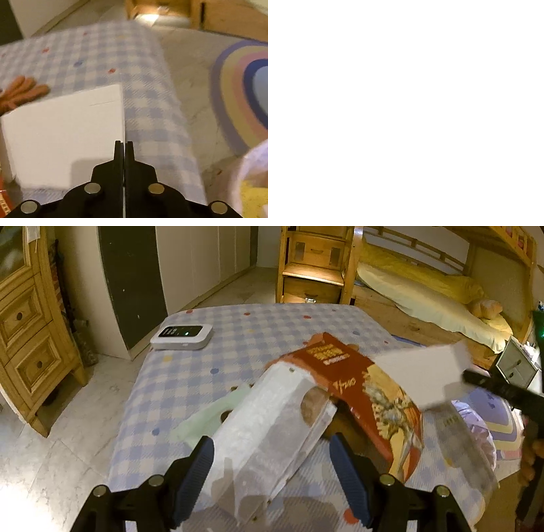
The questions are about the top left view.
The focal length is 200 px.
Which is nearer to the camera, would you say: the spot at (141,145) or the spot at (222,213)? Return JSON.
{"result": "spot at (222,213)"}
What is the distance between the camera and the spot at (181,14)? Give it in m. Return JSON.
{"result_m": 1.26}
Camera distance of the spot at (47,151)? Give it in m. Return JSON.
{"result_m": 0.17}
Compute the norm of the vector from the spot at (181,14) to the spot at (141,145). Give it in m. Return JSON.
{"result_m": 1.31}
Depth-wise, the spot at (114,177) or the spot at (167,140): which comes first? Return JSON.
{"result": "spot at (114,177)"}
